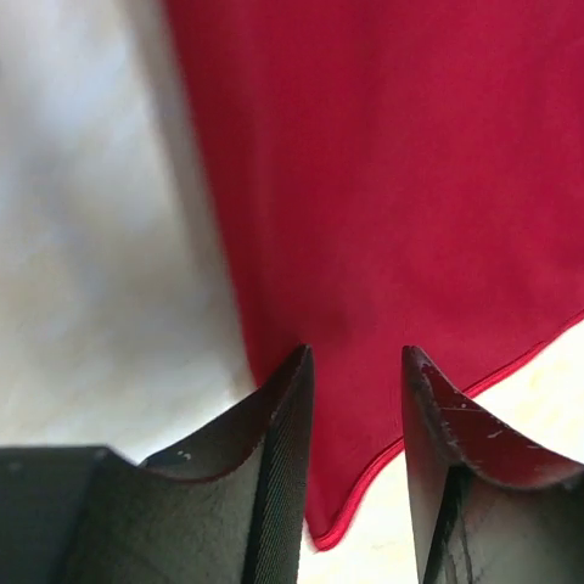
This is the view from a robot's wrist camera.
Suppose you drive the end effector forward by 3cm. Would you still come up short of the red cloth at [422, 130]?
Yes
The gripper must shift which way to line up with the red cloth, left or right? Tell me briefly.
right
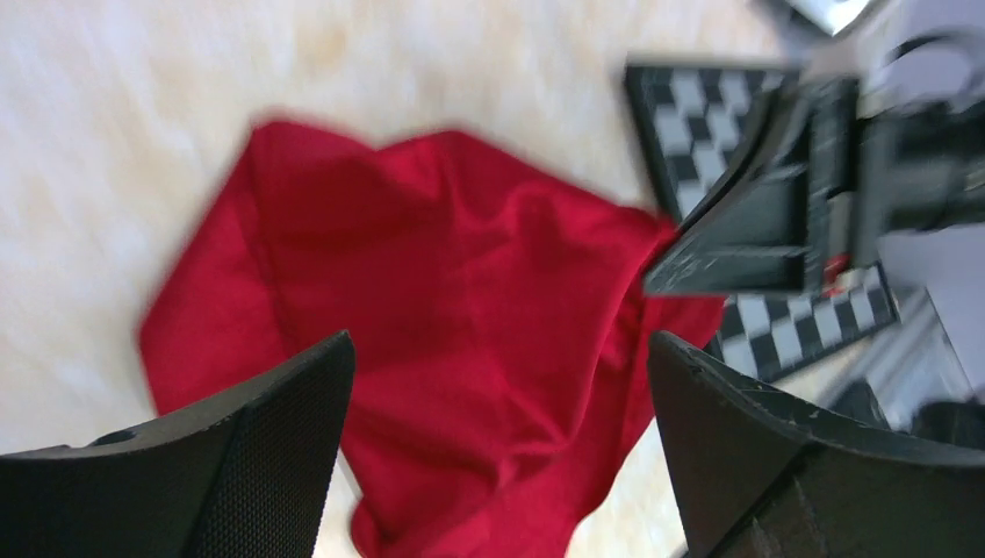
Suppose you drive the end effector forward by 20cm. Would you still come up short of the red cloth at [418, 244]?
No
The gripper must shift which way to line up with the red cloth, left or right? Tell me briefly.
left
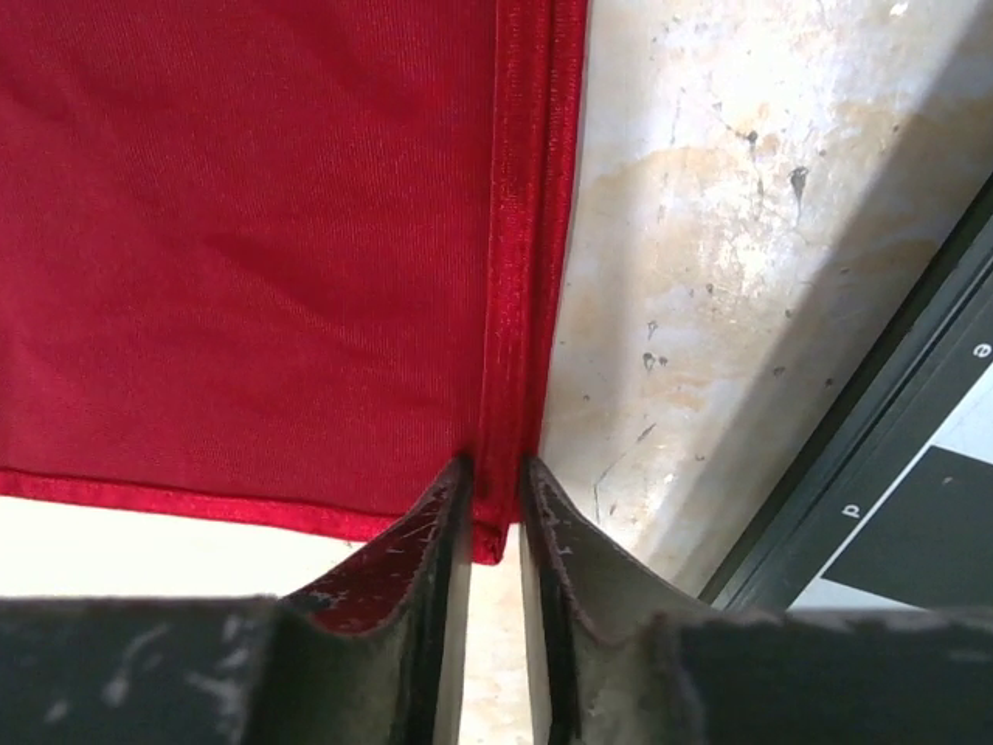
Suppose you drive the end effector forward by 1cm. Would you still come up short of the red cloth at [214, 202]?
Yes
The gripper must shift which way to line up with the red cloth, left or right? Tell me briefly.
left
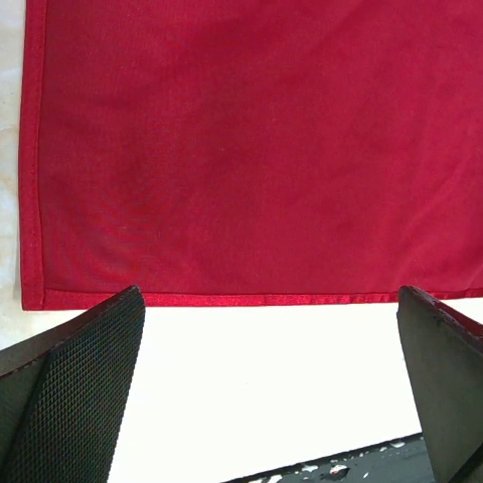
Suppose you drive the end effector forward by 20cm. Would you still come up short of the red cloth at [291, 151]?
No
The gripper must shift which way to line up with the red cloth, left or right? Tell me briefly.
right
